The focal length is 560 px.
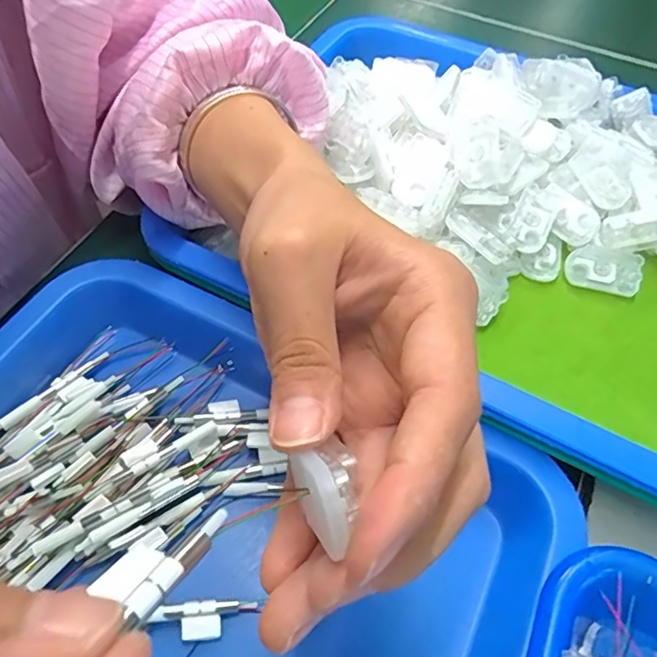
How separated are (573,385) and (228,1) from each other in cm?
26.0

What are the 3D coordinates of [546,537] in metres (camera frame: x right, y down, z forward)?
(0.084, 0.081, 0.221)

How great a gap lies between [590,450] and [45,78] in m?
0.286

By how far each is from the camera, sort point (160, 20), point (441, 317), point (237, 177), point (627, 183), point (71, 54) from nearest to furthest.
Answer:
point (441, 317) → point (237, 177) → point (71, 54) → point (160, 20) → point (627, 183)

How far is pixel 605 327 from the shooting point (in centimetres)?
28.9

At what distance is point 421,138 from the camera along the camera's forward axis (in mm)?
305

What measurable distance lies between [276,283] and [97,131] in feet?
0.640

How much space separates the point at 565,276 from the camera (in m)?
0.303

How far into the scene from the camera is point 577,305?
29.8 cm

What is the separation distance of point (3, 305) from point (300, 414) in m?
0.238

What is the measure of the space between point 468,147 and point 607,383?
0.138 meters

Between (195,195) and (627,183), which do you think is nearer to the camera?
(195,195)

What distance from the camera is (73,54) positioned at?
245 millimetres

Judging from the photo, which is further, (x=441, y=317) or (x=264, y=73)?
(x=264, y=73)

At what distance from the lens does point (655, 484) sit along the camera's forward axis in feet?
0.709

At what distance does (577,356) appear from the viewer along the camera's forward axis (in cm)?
28.1

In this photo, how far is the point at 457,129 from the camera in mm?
301

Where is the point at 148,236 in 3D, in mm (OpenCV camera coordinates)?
(-92, -47, 283)

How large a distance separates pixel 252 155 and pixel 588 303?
19.4cm

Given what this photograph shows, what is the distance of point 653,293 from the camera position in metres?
0.304

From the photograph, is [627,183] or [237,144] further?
[627,183]

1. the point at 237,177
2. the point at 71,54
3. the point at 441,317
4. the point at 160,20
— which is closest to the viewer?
the point at 441,317

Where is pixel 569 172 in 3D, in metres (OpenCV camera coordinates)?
(0.136, -0.089, 0.316)
